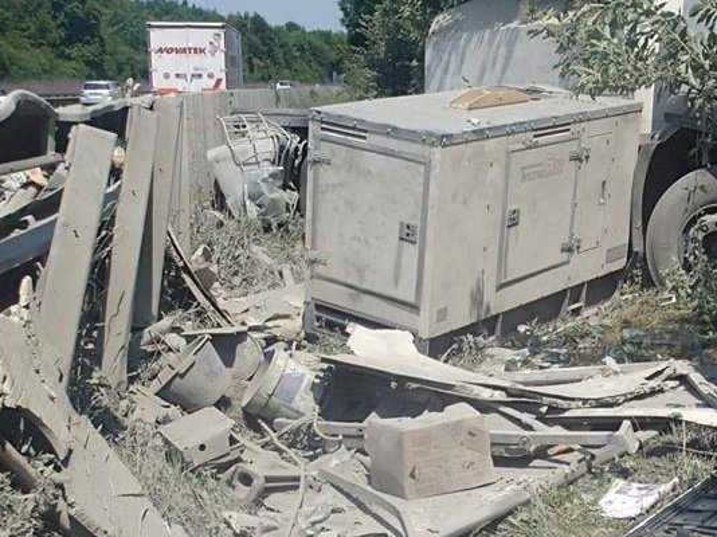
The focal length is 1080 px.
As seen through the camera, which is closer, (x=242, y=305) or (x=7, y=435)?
(x=7, y=435)

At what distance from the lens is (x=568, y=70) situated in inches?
223

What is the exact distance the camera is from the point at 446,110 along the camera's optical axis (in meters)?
7.11

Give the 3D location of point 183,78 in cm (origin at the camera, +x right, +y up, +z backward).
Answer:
(-418, 453, -2546)

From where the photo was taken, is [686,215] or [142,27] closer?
[686,215]

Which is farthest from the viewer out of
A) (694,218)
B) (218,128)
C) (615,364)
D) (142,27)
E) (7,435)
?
(142,27)

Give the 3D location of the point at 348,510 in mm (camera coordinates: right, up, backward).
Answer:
(-49, -1082, -4959)

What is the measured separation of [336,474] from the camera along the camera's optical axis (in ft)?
17.1

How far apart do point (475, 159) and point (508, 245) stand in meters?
0.72

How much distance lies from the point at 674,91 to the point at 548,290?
245 cm

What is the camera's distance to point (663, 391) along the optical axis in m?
5.69

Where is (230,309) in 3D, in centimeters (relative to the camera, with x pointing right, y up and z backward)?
(-84, -27, -712)

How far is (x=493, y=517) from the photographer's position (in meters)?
4.76

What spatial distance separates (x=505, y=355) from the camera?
7098 millimetres

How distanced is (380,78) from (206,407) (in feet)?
46.4

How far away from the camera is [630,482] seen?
5101 millimetres

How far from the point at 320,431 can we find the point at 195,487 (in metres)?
1.18

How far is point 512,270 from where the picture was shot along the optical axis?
7209mm

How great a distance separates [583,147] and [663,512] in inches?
149

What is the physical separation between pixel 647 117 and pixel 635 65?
330cm

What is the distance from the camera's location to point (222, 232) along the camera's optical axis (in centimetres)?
996

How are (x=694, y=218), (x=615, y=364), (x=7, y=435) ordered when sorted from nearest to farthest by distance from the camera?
(x=7, y=435) < (x=615, y=364) < (x=694, y=218)

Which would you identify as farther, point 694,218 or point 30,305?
point 694,218
